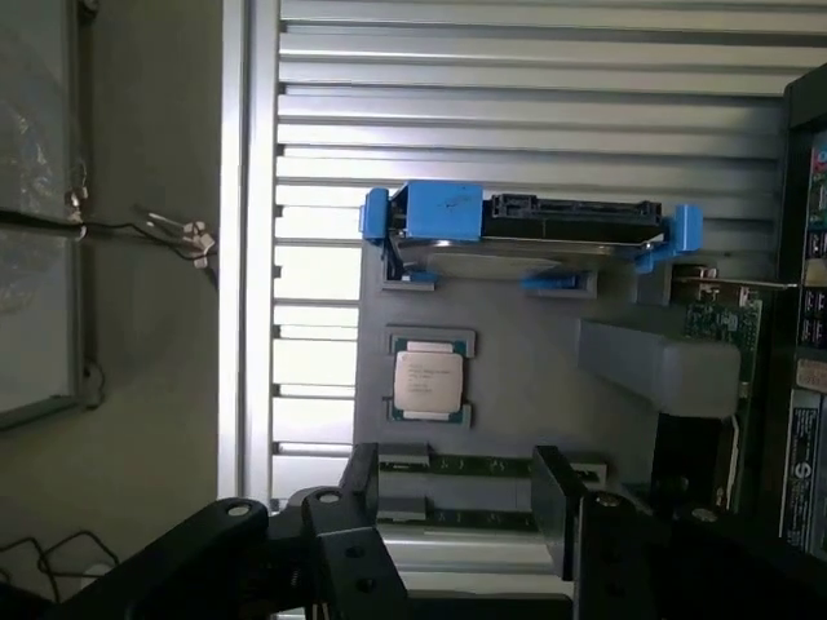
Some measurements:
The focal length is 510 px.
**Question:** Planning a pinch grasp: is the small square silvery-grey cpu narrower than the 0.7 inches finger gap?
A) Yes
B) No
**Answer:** B

